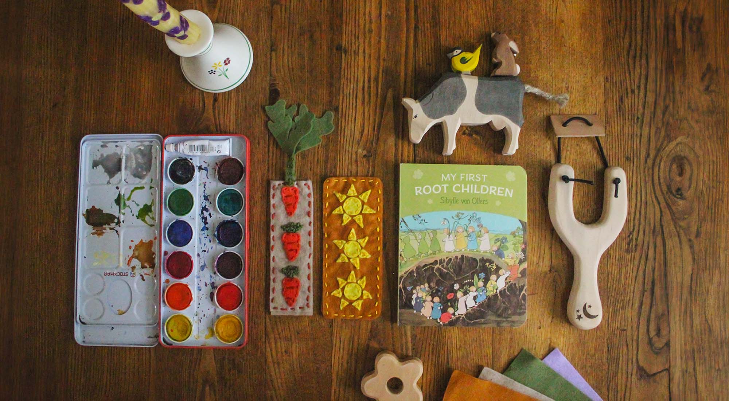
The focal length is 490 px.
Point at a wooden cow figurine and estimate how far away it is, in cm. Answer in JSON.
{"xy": [468, 108], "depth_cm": 48.1}
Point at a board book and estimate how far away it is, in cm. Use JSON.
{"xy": [463, 245], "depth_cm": 49.4}
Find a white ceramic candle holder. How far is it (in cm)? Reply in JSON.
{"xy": [213, 54], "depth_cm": 47.8}
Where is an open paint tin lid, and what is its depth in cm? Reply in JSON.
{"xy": [117, 240], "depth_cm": 50.9}
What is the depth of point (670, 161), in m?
0.505
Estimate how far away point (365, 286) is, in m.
0.494
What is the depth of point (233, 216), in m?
0.500
